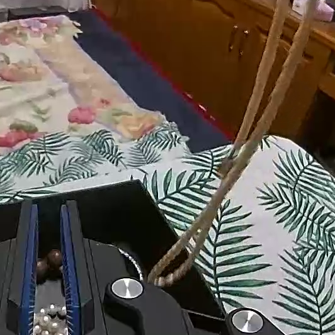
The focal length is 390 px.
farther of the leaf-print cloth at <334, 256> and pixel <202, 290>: leaf-print cloth at <334, 256>
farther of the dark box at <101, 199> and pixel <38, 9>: pixel <38, 9>
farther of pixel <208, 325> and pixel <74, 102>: pixel <74, 102>
